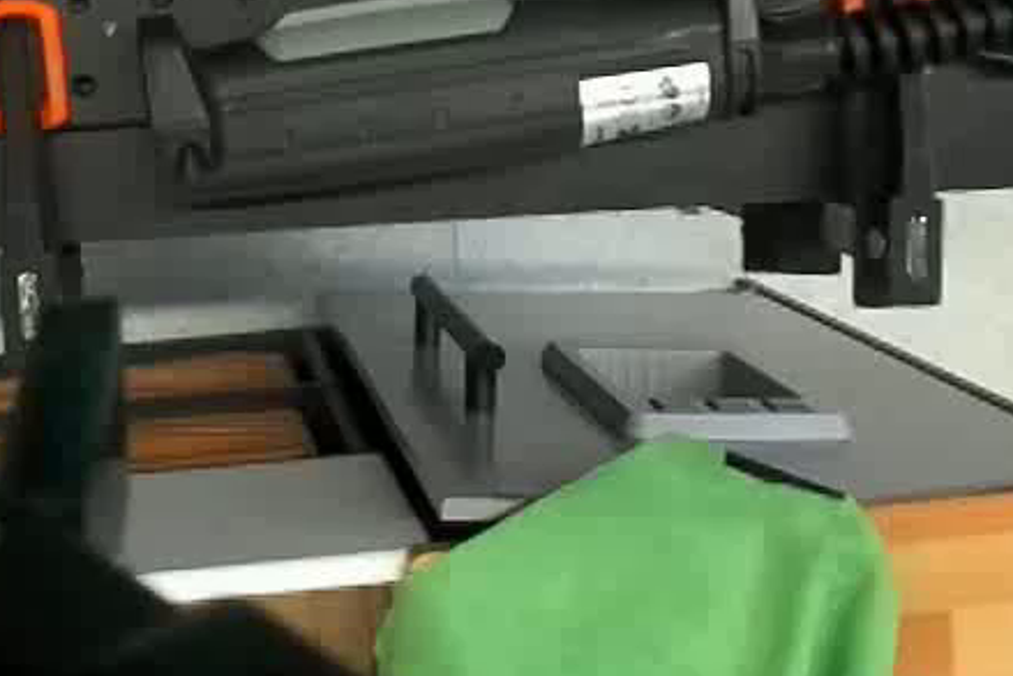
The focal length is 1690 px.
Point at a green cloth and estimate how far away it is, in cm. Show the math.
Pixel: (677, 596)
Endpoints: (395, 602), (886, 574)
Size in pixels = sqrt((886 - 395)**2 + (602 - 574)**2) = 492 px
Physical size ~ 19.7 cm
Distance = focal length * physical size / size in pixels = 1690 * 19.7 / 492 = 67.7 cm
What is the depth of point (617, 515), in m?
0.68
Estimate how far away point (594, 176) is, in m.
0.60
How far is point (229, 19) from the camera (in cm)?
57.6
